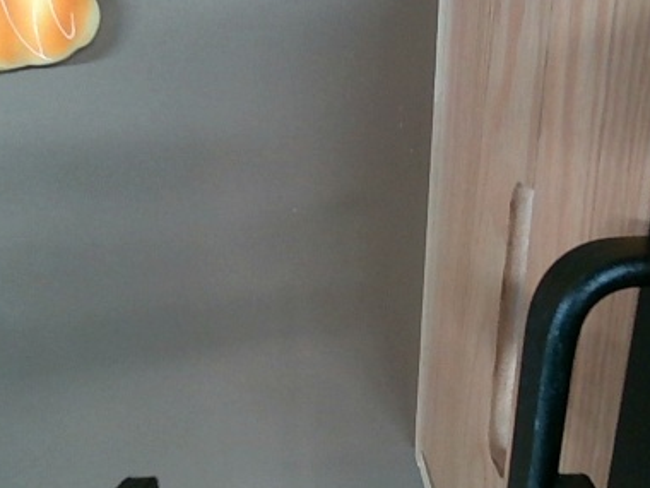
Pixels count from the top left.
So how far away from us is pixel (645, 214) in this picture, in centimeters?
That's 15.4 centimeters.
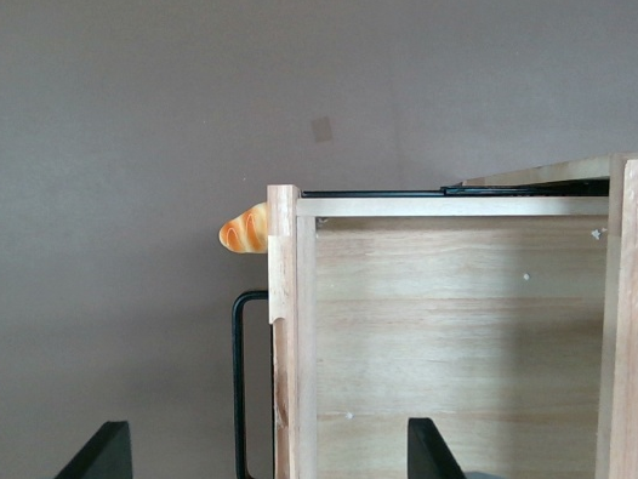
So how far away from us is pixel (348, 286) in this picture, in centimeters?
That's 38.9 centimeters.
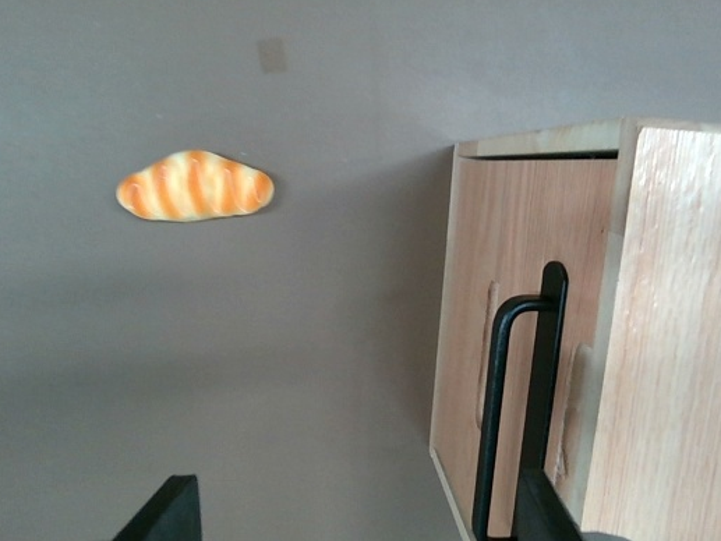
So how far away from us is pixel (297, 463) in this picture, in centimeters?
That's 59.5 centimeters.
